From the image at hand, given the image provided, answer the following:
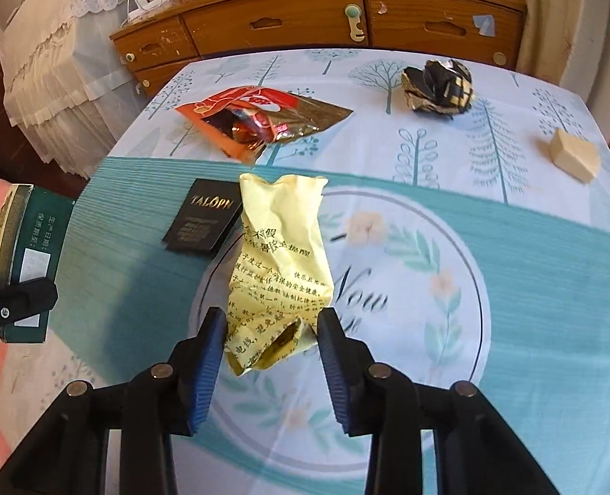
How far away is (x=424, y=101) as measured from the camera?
228 millimetres

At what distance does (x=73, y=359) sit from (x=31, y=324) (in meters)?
0.12

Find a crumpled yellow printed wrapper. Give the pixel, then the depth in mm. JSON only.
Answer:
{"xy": [280, 260], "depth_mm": 120}

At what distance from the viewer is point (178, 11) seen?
1.769 feet

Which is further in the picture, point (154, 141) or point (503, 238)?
point (154, 141)

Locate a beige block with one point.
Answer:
(574,157)

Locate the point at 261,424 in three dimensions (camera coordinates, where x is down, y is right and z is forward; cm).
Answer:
(10.7, -2.3, 15.4)

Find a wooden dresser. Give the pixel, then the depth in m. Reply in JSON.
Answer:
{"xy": [327, 16], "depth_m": 0.488}

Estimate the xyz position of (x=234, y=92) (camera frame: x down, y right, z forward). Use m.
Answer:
(-0.173, -0.075, 0.291)

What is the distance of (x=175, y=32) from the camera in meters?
0.61

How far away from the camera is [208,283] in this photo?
0.678 ft

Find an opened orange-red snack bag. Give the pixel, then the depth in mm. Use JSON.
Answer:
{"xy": [261, 121], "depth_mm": 227}

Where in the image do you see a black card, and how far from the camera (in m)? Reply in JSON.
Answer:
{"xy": [206, 219], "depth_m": 0.227}

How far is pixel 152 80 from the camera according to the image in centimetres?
80.1

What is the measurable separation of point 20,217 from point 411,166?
10.44 inches

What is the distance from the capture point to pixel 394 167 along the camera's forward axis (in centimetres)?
22.6

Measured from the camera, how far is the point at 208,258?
0.22 metres

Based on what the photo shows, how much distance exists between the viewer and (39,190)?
10.0 centimetres

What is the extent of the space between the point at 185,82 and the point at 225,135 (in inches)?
8.99

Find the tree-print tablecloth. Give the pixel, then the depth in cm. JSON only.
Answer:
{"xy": [519, 269], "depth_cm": 16.7}

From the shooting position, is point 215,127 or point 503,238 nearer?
point 503,238

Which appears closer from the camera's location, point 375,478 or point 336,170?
point 375,478

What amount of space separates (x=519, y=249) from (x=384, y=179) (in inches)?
4.73
